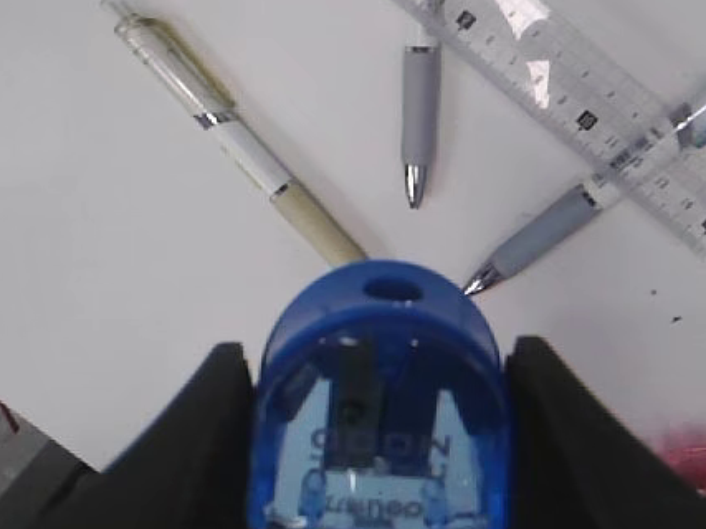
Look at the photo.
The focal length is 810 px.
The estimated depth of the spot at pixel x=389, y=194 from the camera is 28.9 cm.
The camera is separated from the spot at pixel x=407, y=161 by 27.5 cm.
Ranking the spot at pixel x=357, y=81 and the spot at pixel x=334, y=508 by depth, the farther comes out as the spot at pixel x=357, y=81.
